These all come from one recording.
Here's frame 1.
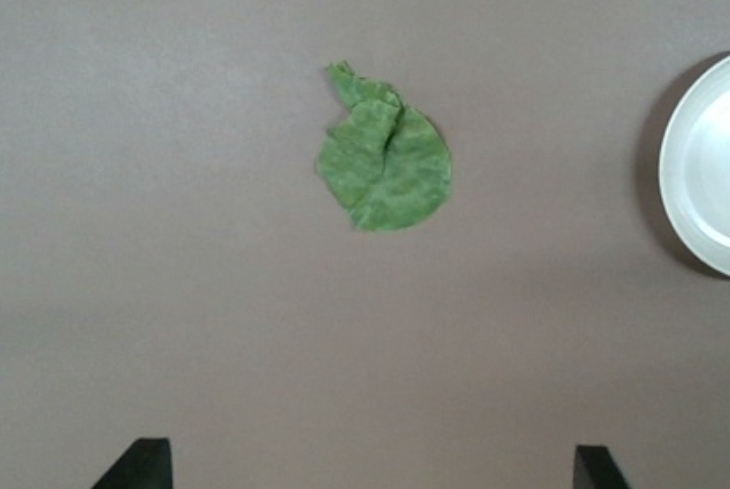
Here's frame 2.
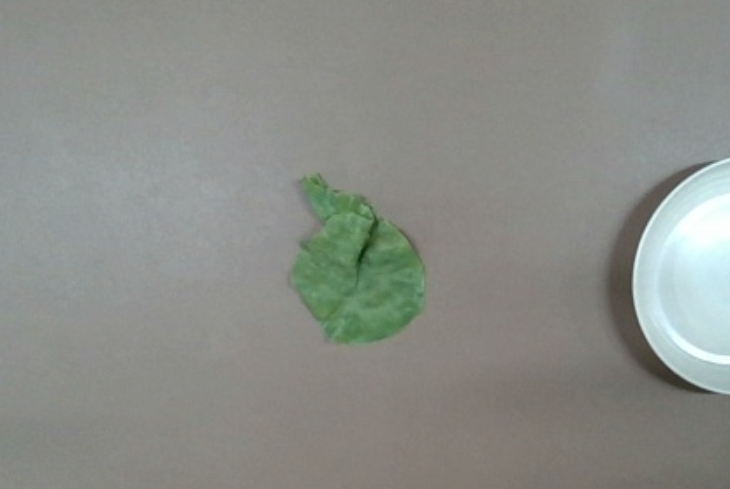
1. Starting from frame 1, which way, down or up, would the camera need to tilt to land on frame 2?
Up.
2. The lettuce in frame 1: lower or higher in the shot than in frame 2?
Higher.
